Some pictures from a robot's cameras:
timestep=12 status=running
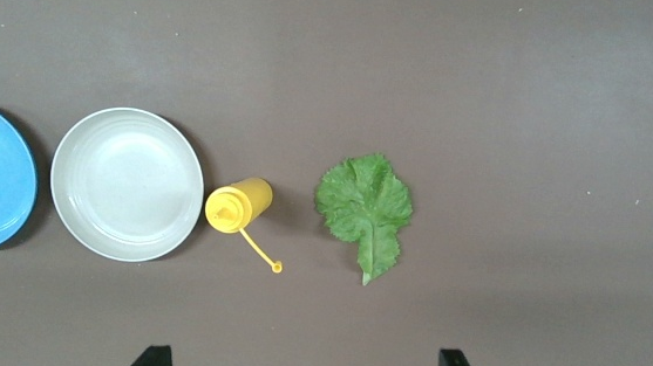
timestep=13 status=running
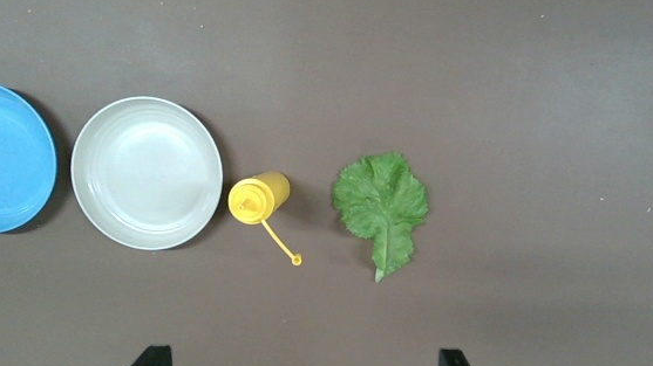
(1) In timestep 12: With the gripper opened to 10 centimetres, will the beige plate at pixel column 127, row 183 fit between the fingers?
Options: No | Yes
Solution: No
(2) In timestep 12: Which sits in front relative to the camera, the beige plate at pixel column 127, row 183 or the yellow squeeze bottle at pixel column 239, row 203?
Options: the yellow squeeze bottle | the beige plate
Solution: the yellow squeeze bottle
